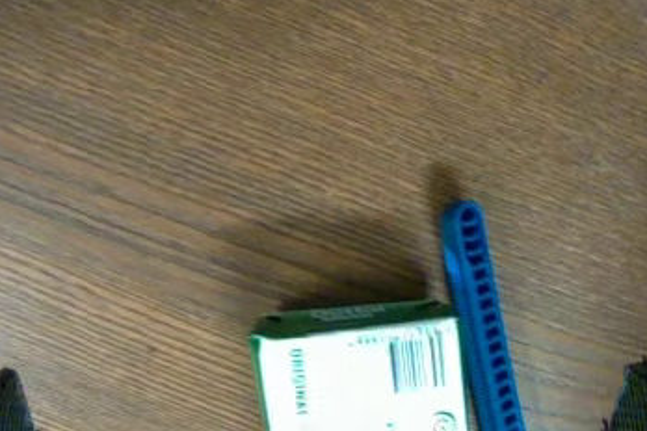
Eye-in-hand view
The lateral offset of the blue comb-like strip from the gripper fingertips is 4.0 cm right.
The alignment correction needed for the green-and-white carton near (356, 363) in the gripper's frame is 0.8 cm right and 3.6 cm down.
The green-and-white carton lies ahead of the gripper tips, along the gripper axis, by 4.8 cm.
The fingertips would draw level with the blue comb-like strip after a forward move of 8.0 cm.
